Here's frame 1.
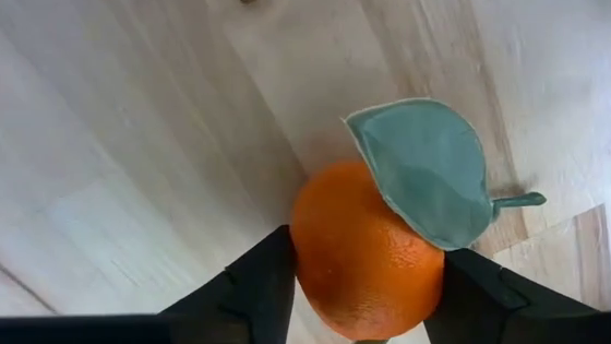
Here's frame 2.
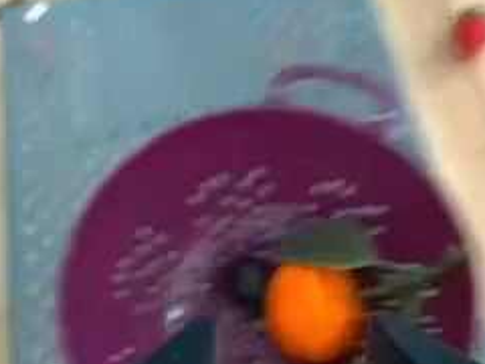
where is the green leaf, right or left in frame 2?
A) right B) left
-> A) right
